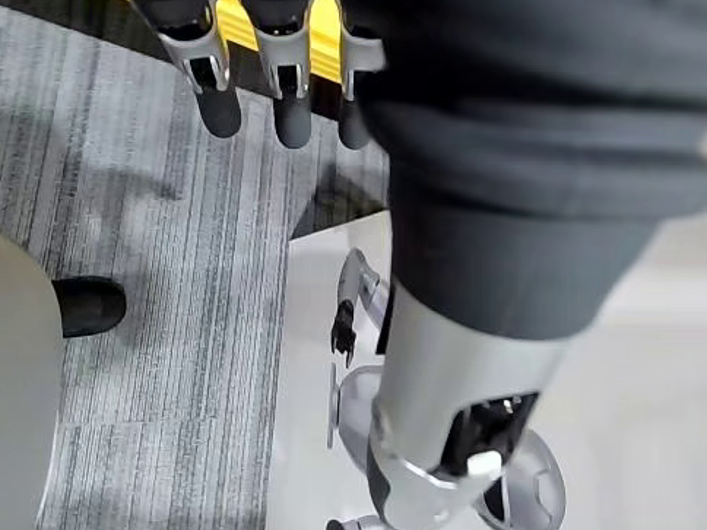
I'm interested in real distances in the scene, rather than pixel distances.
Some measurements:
How much is the distance from the spot at (x=342, y=175) to the spot at (x=6, y=162)? Don't use digits.
Seventeen inches
How much is the distance from the spot at (x=152, y=171) to the spot at (x=516, y=526)? Don't use digits.
Twenty-one inches
How much is the distance from the spot at (x=123, y=429) to the spot at (x=668, y=15)? Don't use digits.
Twenty-four inches
